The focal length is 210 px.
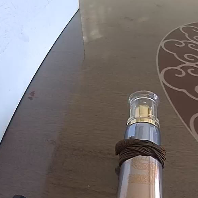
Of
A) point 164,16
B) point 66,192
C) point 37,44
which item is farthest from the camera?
point 164,16

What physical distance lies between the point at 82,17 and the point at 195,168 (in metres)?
0.257

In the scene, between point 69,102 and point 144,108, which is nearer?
point 144,108

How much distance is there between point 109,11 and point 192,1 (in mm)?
183

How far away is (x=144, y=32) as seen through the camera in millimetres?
250

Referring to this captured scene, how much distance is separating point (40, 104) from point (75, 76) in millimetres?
43

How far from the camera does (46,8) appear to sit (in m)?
0.208

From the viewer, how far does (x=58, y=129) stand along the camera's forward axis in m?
0.150

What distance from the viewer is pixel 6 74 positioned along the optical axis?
15.0 centimetres

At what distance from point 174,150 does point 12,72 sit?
5.34 inches

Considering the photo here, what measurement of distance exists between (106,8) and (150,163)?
0.284 meters

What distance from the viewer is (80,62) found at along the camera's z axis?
20.8 centimetres

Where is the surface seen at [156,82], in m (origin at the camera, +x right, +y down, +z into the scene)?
(0.050, -0.016, 0.180)

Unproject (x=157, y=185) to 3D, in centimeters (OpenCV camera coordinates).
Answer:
(2.9, 4.2, 9.3)

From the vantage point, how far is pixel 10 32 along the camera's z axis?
14.9cm

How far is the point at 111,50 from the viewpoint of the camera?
0.222m

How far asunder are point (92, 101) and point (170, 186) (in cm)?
8.9

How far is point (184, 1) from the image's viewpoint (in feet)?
1.158

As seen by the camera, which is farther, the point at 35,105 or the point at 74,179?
the point at 35,105

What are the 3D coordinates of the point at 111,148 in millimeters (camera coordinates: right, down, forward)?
(8, 33, 135)

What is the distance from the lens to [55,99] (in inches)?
6.82

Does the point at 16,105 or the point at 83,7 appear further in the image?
the point at 83,7

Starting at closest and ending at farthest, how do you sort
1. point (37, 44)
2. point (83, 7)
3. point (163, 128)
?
point (163, 128)
point (37, 44)
point (83, 7)
